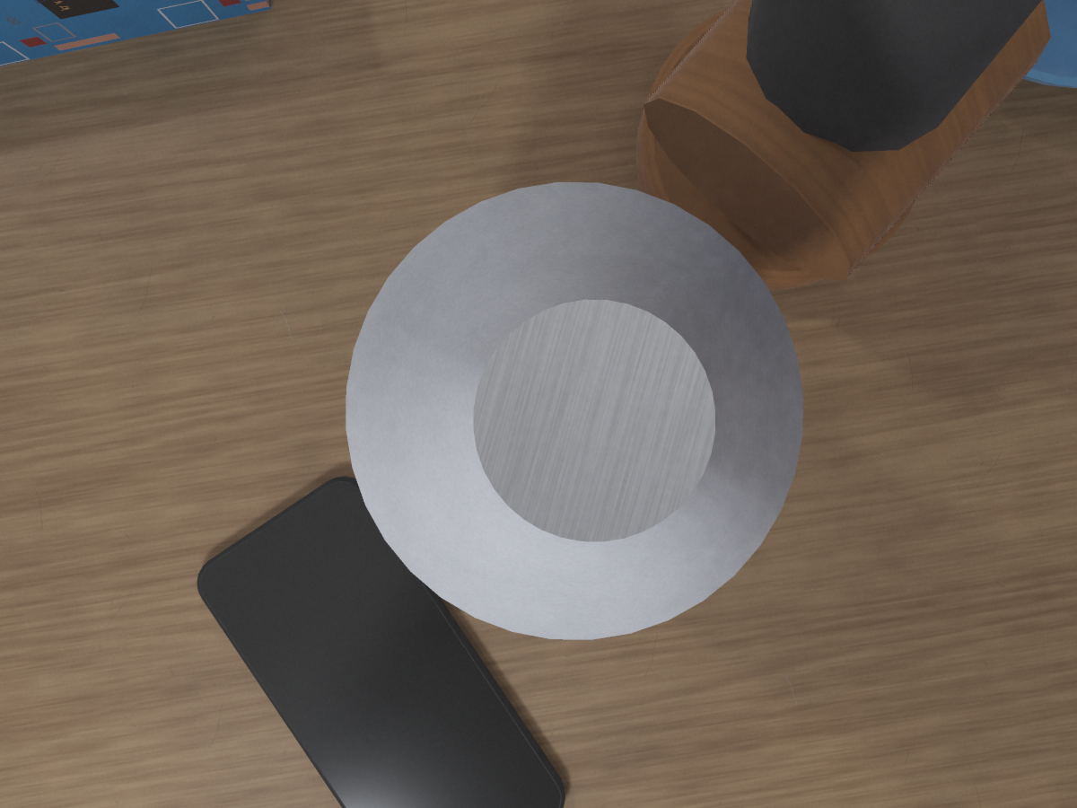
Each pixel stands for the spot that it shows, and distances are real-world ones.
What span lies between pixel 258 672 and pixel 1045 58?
382mm

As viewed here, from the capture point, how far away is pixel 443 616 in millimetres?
446

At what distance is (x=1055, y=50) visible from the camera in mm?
441

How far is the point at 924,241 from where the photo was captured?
45.3 centimetres

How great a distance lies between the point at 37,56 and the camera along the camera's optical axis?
0.45 metres

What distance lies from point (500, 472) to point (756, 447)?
0.07 meters

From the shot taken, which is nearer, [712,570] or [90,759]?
[712,570]

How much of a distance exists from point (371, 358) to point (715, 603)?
0.28 m

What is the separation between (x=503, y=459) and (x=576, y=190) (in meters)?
0.09

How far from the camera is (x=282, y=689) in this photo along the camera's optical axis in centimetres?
44.6

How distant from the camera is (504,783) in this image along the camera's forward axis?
1.464 feet

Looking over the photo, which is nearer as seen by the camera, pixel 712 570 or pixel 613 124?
pixel 712 570

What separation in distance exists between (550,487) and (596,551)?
0.04 m

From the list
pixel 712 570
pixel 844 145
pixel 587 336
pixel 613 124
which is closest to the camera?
pixel 587 336

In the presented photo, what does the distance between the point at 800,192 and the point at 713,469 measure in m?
0.15

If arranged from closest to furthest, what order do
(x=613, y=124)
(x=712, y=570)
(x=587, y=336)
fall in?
1. (x=587, y=336)
2. (x=712, y=570)
3. (x=613, y=124)

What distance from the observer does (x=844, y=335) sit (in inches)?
17.83

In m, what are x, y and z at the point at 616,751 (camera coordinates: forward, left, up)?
(0.454, -0.031, -0.137)

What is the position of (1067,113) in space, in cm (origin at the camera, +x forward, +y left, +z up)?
(45.2, -20.8, 11.4)

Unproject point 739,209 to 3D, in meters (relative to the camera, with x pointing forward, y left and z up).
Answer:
(0.366, -0.064, 0.062)

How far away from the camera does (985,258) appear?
0.45 metres

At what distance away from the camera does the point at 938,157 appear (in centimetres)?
32.6
